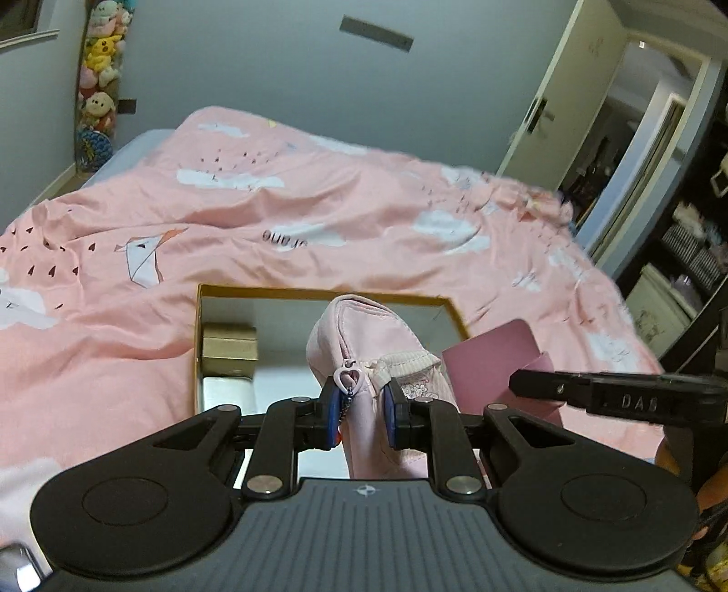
pixel (621, 396) depth value:
137mm
range delta pixel (435, 100) minus pixel (564, 365):
1331mm
farther from camera (pixel (343, 92) vs pixel (258, 371)):
pixel (343, 92)
estimated depth of pixel (288, 457):
70mm
measured depth of pixel (447, 65):
1598mm
3D dist pixel (447, 65) to pixel (621, 396):
2089mm
pixel (288, 457) → pixel (258, 371) length:
332mm
